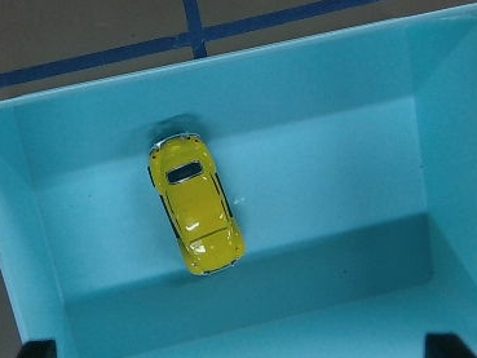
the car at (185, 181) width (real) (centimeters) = 4
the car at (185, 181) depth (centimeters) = 42
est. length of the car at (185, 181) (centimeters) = 11
